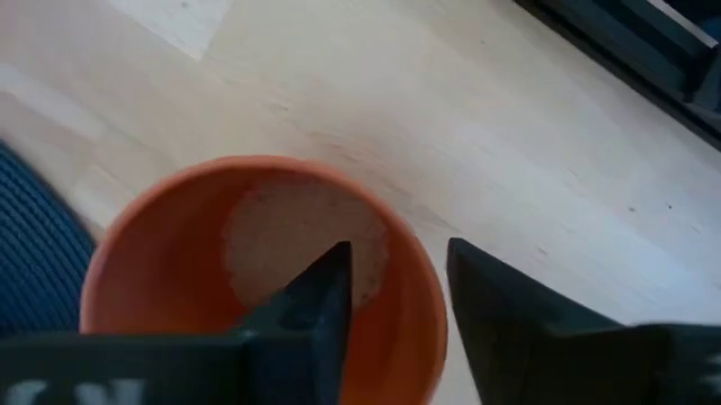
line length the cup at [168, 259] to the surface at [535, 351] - 4.1 inches
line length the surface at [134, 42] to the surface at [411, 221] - 5.9 inches
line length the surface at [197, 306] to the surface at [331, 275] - 3.0 inches
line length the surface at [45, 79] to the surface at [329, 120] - 5.1 inches
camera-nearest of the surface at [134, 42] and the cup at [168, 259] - The cup at [168, 259]
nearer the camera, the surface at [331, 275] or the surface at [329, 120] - The surface at [331, 275]
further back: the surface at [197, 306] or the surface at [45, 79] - The surface at [45, 79]
